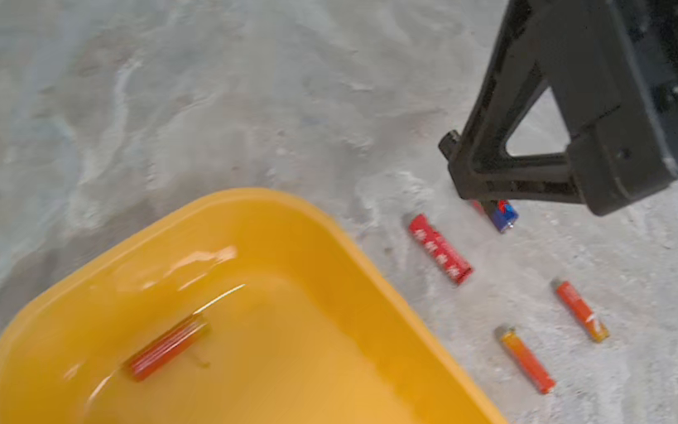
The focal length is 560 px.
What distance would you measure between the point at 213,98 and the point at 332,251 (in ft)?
0.453

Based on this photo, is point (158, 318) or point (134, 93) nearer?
point (158, 318)

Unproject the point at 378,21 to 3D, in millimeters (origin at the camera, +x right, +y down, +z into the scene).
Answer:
(32, -118, 422)

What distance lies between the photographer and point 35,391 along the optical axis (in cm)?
25.2

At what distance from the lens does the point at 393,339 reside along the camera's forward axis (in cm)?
27.5

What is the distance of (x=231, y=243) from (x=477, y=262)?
0.474ft

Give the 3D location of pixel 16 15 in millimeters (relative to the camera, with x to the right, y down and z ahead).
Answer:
(-176, -97, 388)

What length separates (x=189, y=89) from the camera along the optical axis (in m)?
0.378

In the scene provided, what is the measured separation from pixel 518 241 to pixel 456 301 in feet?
0.200

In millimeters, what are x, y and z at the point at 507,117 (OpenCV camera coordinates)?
(61, -31, 201)

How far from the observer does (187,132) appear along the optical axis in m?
0.364

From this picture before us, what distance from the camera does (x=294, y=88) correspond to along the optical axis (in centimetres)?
38.7

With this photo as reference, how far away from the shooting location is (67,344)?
262 mm

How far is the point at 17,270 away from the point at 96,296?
0.078 m

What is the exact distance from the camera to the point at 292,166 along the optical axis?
36.0 centimetres

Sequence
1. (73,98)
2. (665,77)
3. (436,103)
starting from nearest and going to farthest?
(665,77) → (73,98) → (436,103)

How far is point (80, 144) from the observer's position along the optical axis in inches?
13.89

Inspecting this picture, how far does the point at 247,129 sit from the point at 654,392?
294mm

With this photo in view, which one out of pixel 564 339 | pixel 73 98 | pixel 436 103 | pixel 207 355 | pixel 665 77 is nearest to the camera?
pixel 665 77

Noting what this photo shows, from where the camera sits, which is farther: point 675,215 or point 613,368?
point 675,215

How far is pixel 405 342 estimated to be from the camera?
0.877 ft

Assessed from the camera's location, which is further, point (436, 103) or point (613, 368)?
point (436, 103)

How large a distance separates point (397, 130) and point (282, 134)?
73mm
